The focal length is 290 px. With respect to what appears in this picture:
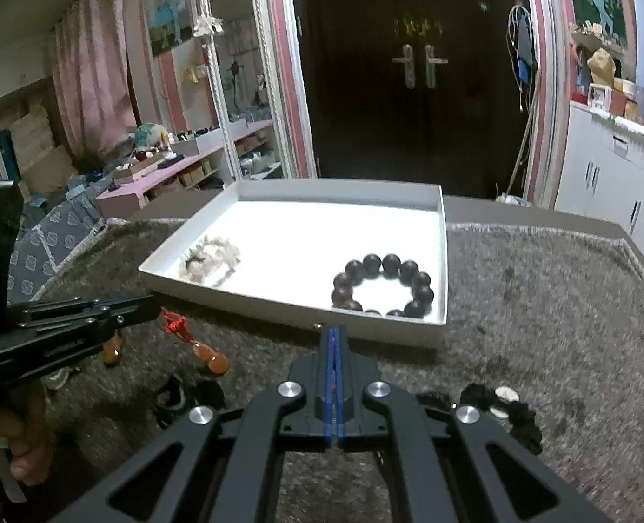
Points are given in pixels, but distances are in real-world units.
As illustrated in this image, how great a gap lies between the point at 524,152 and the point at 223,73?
2.032m

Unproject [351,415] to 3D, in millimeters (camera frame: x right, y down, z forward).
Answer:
(8, 44, 73)

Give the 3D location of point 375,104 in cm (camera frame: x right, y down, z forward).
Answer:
(32.3, -96.6, 155.3)

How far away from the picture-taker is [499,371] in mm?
180

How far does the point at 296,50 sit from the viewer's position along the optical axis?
1.412 metres

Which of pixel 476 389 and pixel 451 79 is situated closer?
pixel 476 389

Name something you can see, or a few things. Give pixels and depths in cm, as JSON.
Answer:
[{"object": "black scrunchie", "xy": [511, 410], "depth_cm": 14.5}, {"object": "orange pendant stone", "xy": [212, 359], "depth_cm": 21.3}]

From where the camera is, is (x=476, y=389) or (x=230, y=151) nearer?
(x=476, y=389)

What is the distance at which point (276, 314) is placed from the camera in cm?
24.1

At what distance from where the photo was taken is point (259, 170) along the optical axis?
217.5 cm

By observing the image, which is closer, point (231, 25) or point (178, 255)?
point (178, 255)

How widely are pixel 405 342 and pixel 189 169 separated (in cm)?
163.5

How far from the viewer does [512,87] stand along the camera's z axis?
116.9 cm

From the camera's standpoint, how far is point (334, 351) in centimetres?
10.5

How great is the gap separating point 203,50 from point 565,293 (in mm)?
1946

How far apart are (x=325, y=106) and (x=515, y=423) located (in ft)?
6.181

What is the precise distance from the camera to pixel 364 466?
146 millimetres

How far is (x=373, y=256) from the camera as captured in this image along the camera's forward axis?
0.929 feet
